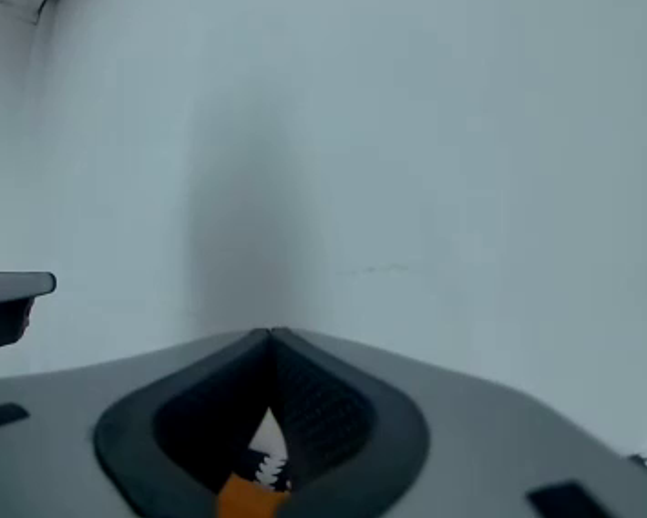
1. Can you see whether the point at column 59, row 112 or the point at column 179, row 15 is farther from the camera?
the point at column 59, row 112
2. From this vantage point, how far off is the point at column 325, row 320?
approximately 16.6 inches
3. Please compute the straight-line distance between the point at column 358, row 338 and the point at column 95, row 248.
approximately 30.3 inches
